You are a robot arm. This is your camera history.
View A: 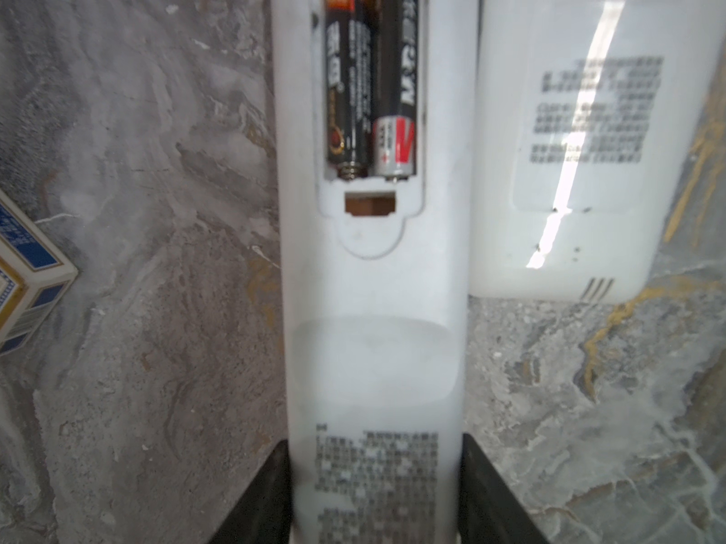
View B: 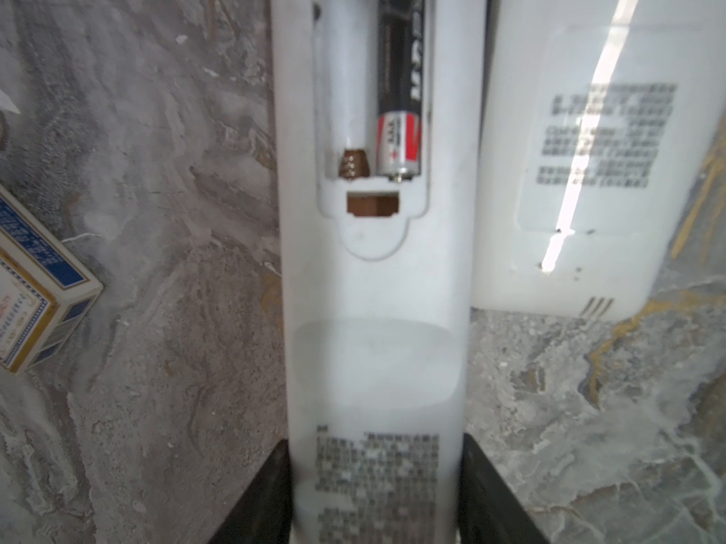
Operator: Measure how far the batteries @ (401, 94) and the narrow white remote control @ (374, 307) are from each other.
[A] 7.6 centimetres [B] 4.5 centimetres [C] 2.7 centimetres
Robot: [B]
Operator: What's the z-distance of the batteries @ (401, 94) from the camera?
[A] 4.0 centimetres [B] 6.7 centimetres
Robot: [B]
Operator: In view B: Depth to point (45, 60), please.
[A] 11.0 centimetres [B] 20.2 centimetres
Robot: [A]
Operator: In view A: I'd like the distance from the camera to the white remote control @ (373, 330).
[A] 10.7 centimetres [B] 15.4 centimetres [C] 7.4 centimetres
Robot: [C]
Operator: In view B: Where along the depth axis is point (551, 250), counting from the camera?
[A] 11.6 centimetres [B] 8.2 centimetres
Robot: [B]
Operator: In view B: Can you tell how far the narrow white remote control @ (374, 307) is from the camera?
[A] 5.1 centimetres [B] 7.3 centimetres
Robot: [B]
